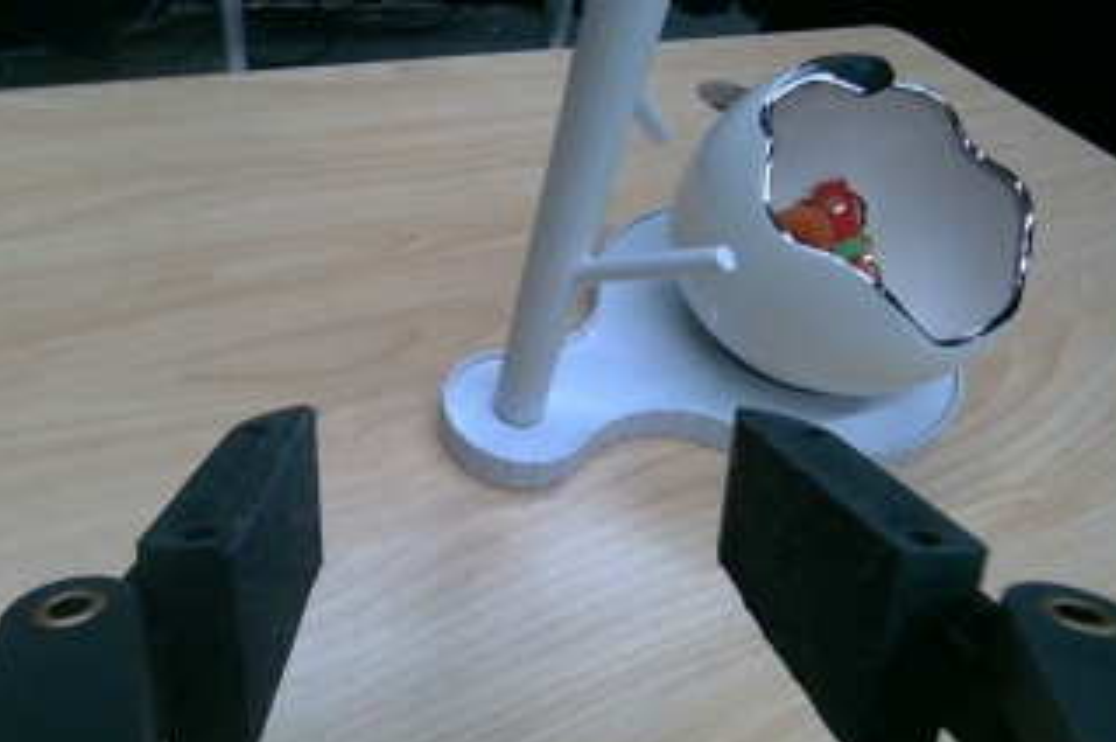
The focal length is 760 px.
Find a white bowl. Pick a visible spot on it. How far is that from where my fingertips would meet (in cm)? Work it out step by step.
Where the fingertips would meet: pixel (516, 471), depth ≈ 11.4 cm
White bowl: pixel (844, 330), depth ≈ 25.6 cm
Forward = object depth - fingertip depth = 25.6 - 11.4 = 14.2 cm
Right of the fingertips ≈ 12.3 cm
Down from the fingertips ≈ -3.8 cm
Distance = sqrt(forward^2 + right^2 + down^2) = sqrt(14.2^2 + 12.3^2 + (-3.8)^2) = 19.2 cm
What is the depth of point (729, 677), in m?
0.245
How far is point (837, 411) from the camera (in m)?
0.312
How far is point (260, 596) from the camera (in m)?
0.079
